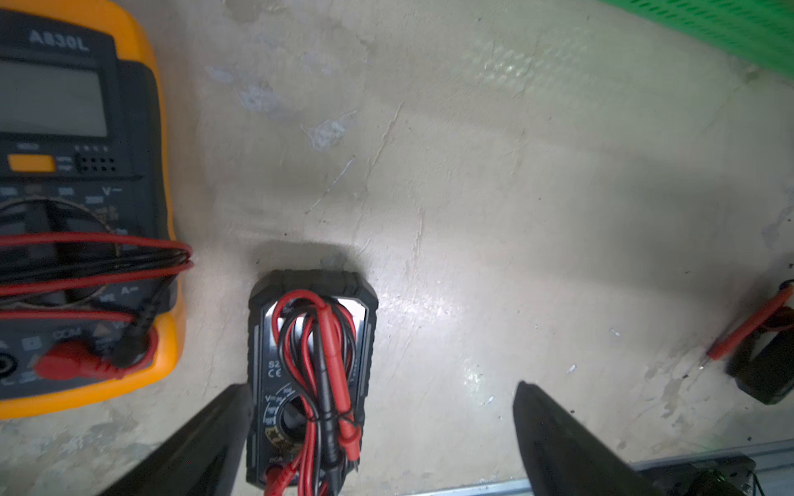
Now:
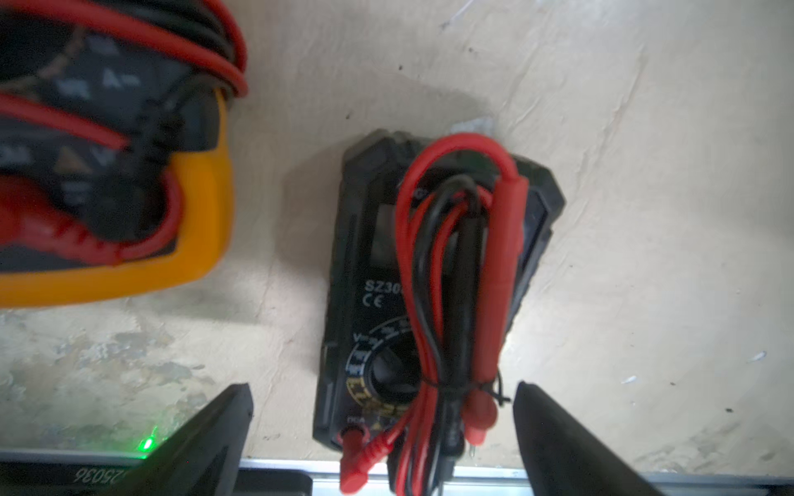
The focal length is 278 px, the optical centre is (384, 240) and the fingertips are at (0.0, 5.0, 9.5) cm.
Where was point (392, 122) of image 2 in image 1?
[284, 262]
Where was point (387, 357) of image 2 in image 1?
[290, 409]
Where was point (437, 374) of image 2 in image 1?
[313, 413]
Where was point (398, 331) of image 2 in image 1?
[294, 390]
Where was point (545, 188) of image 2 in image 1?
[360, 297]
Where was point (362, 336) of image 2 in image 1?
[271, 397]
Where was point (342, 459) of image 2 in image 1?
[266, 489]
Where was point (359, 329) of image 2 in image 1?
[268, 392]
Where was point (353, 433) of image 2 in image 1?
[274, 470]
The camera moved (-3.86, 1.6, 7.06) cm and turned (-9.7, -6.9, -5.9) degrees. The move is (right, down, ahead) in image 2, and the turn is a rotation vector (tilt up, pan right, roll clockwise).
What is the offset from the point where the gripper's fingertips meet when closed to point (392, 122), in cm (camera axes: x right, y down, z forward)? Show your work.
Same point in image 1: (284, 262)
Lens distortion: small, but non-square pixels can throw off triangulation
Depth by eye ≈ 9.1 cm
Right of the camera ≈ 0.3 cm
Down from the camera ≈ -3.6 cm
Offset = (right, down, depth) - fingertips = (0.3, -3.6, 9.1) - (0.0, 5.0, 9.5) = (0.3, -8.6, -0.4) cm
Is that point where the fingertips would close? no
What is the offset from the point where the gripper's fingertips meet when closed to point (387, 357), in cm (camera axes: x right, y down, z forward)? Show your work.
Same point in image 1: (290, 409)
Lens distortion: small
Corrected for the turn = (290, 409) rotated by (9.7, 6.9, 5.9) degrees = (319, 338)
Disparity in x = 319 - 387 = -68 px
Pixels from centre = 319 - 384 = -65 px
Depth = (focal length * move right - pixels from centre * move ahead) / disparity = (278 * (-3.86) - (-65) * 7.06) / (-68) = (-1073.08 - (-458.9)) / (-68) = -614.18 / (-68) = 9.0 cm
Right of the camera ≈ 0.1 cm
Down from the camera ≈ 3.5 cm
Offset = (right, down, depth) - fingertips = (0.1, 3.5, 9.0) - (0.0, 5.0, 9.5) = (0.1, -1.5, -0.5) cm
Is that point where the fingertips would close? maybe
